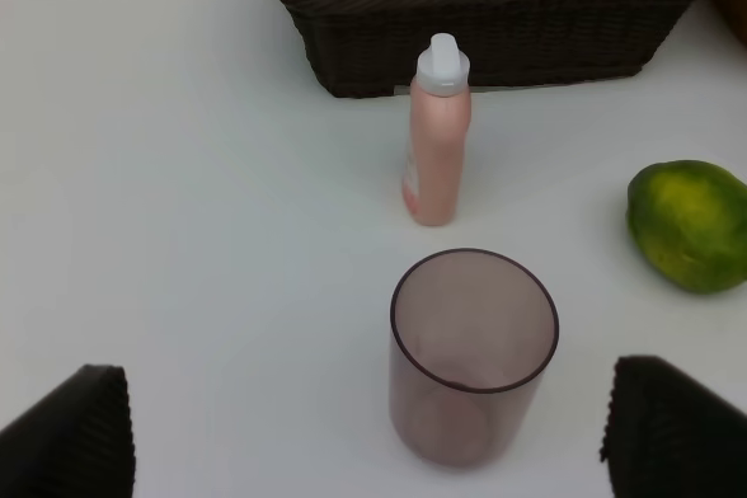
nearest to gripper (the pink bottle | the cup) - the cup
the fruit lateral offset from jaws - 18 centimetres right
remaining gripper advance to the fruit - 27 centimetres
